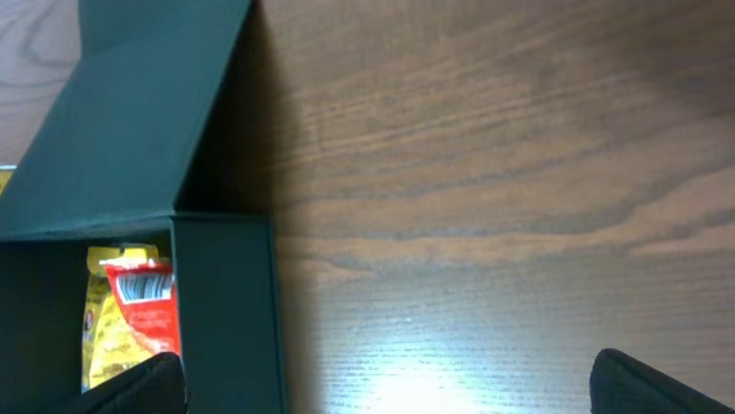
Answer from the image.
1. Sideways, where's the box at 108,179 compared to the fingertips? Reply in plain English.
Close to 170 mm to the left.
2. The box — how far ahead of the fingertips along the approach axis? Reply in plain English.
Something like 174 mm.
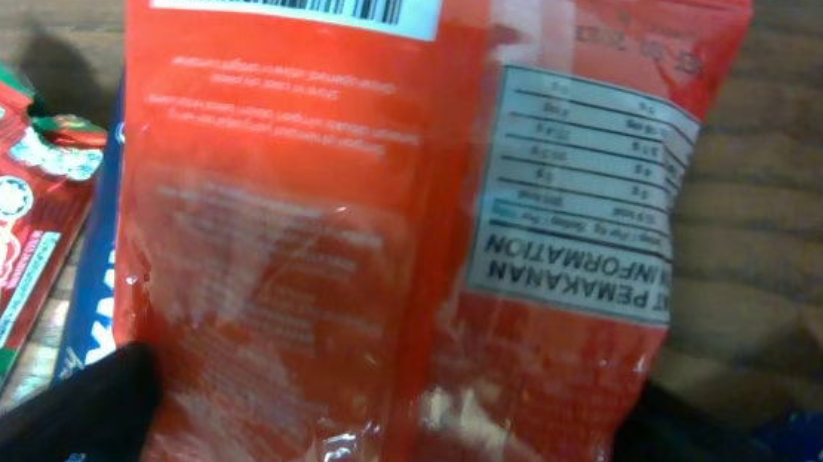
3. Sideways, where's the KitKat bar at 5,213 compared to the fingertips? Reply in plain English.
Close to 75 mm to the left.
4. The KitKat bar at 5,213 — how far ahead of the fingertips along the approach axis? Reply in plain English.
Something like 20 mm.
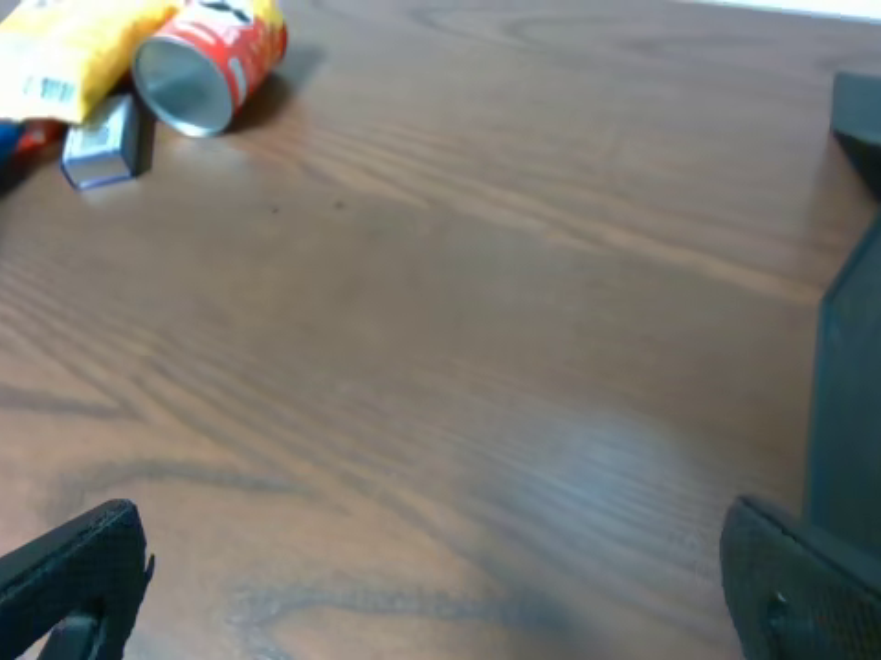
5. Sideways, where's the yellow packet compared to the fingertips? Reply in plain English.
Close to 238 mm to the left.
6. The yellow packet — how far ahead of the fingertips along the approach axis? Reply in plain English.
Something like 332 mm.
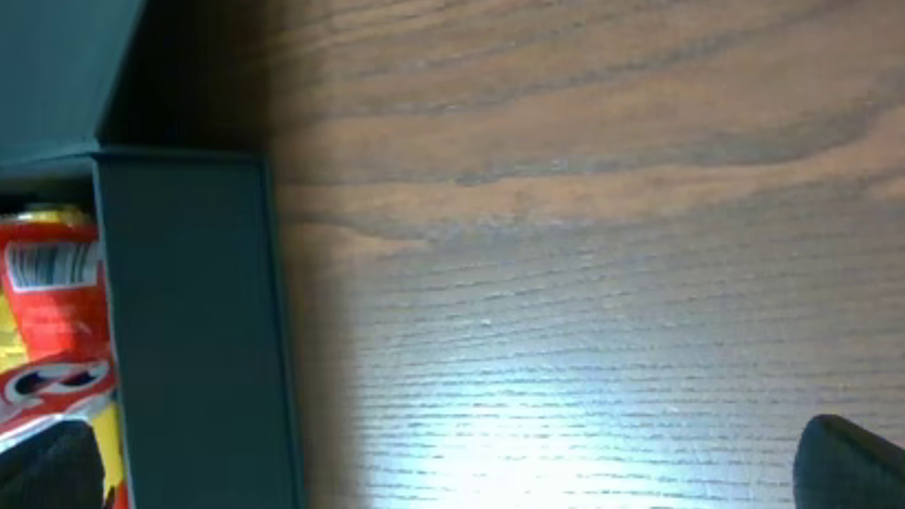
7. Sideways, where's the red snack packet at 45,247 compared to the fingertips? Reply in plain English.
Close to 154 mm to the left.
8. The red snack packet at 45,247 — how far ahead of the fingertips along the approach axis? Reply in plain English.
Something like 174 mm.
